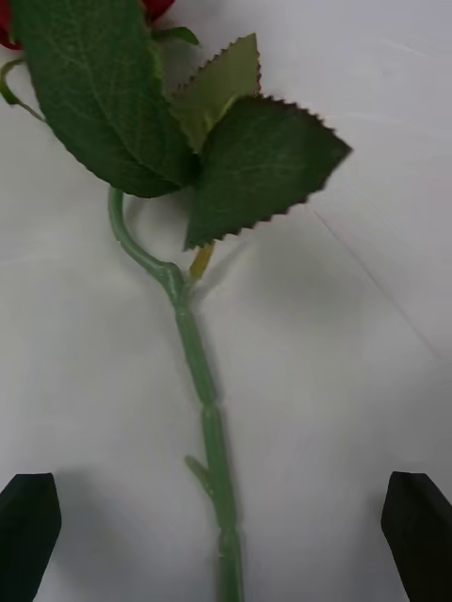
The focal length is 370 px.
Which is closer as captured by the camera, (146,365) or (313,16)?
(146,365)

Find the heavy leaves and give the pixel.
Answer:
[259,169]

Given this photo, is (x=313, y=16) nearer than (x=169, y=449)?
No

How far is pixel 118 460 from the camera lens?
108 mm

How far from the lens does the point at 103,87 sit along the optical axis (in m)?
0.073

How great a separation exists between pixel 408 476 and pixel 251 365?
0.051 metres

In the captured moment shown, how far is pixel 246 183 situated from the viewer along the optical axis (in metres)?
0.069

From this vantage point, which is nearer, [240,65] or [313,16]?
[240,65]

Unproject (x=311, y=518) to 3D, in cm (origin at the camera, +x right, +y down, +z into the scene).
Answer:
(2.5, 6.3, 10.5)

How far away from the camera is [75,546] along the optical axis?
0.340ft

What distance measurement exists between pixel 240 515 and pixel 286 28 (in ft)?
0.555

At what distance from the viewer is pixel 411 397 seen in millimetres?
112

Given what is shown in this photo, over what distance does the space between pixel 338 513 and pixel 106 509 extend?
67 millimetres

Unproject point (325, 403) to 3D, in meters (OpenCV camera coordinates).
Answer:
(0.031, 0.031, 0.112)

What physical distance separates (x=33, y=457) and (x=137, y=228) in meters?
0.077

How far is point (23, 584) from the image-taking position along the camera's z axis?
0.278ft

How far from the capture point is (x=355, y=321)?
4.59 inches

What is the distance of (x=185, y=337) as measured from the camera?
114 millimetres
